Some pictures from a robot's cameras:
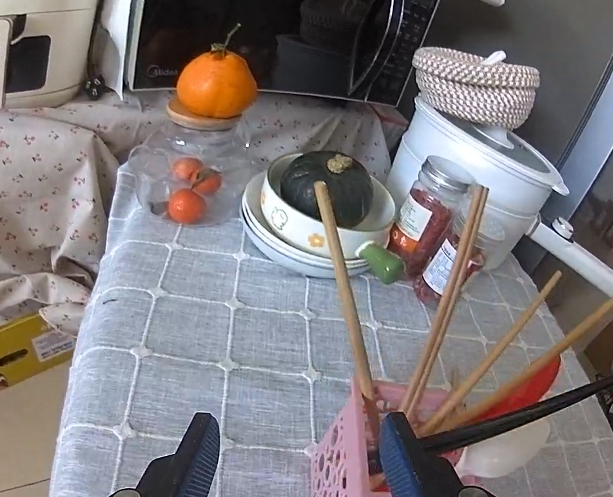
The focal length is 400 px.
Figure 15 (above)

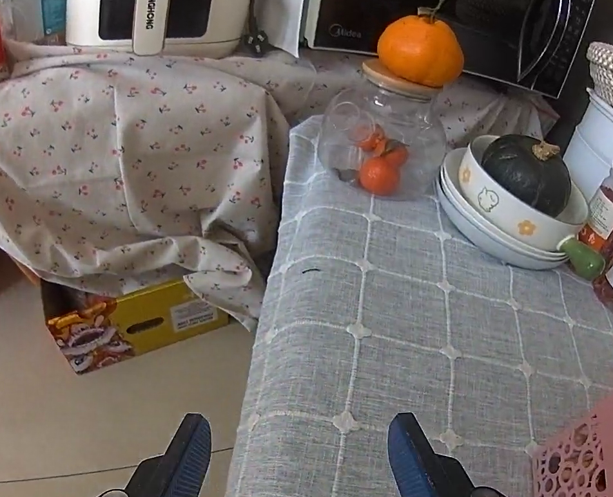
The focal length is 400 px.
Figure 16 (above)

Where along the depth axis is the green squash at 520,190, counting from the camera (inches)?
13.4
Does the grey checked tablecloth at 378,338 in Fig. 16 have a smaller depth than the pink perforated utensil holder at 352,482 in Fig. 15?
no
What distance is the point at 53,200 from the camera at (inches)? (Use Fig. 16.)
15.9
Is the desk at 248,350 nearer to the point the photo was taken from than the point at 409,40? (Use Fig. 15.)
yes
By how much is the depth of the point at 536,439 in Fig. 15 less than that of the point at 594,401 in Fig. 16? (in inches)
3.7
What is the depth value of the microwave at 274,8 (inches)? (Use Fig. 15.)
18.3
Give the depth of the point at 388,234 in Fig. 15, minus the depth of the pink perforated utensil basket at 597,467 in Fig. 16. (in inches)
11.5
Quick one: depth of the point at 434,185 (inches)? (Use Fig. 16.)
16.5
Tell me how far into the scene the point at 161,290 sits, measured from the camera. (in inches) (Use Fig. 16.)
20.4
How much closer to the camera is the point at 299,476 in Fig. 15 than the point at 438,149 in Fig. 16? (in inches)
6.2
